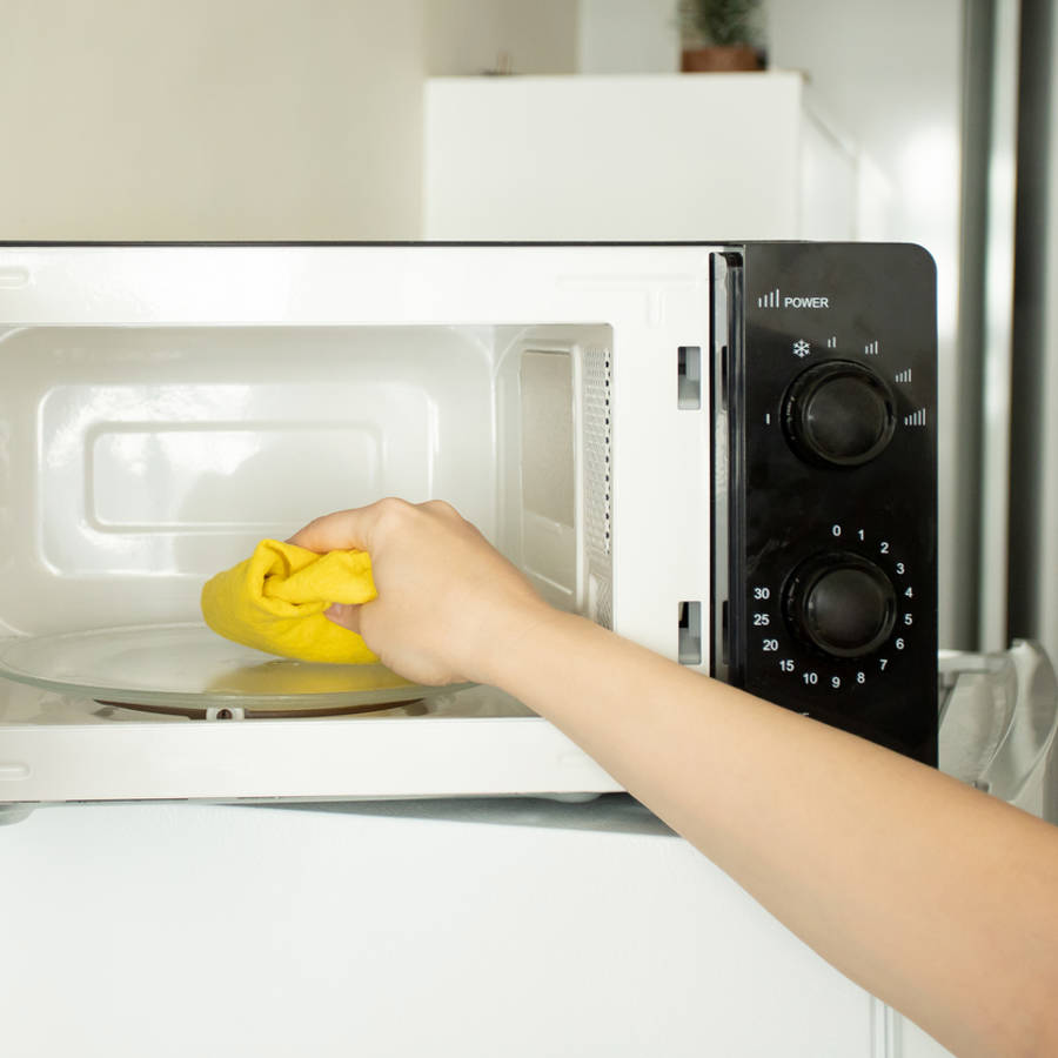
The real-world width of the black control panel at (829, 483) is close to 4 inches.
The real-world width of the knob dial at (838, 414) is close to 2 inches.
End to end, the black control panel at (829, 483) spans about 9 inches.
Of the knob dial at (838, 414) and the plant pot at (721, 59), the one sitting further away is the plant pot.
